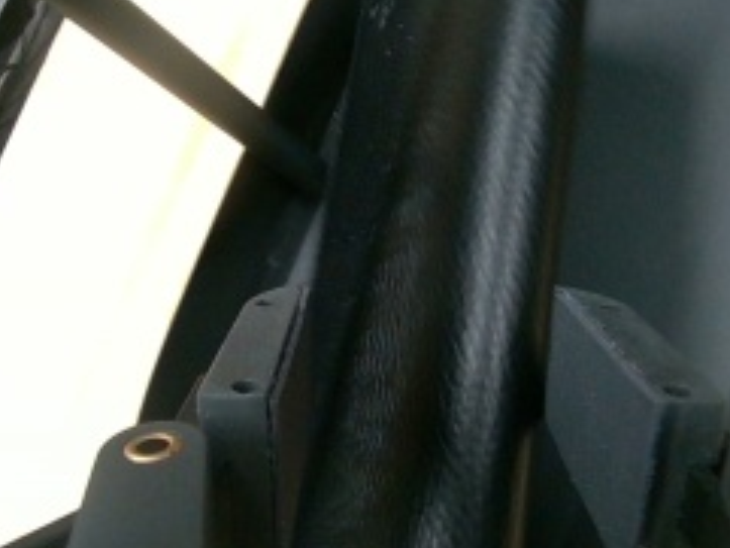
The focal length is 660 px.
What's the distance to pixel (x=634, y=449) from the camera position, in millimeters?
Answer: Approximately 75 mm.
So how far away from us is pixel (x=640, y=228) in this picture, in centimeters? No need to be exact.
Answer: Approximately 16 cm.
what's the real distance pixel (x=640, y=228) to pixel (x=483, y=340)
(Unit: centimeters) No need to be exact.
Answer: Approximately 9 cm.
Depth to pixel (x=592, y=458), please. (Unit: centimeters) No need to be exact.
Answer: Approximately 9 cm.
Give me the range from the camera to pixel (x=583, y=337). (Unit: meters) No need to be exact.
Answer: Approximately 0.09 m.
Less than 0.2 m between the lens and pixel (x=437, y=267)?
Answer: Yep.
